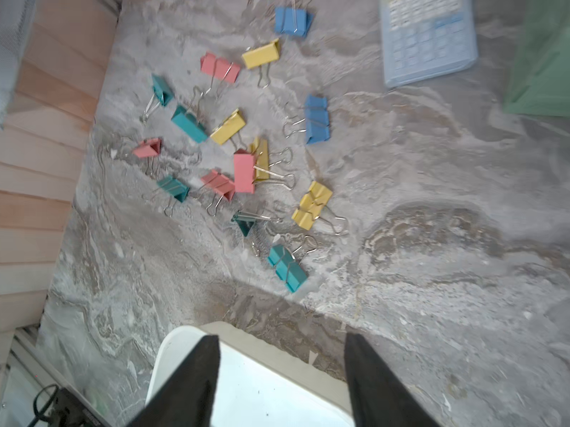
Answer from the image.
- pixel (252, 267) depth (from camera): 12 in
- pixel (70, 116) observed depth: 21 in
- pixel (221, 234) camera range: 13 in
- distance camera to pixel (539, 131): 8 in
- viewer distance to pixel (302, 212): 11 in
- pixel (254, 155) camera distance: 12 in
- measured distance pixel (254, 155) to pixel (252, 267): 5 in
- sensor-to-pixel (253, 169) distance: 12 in
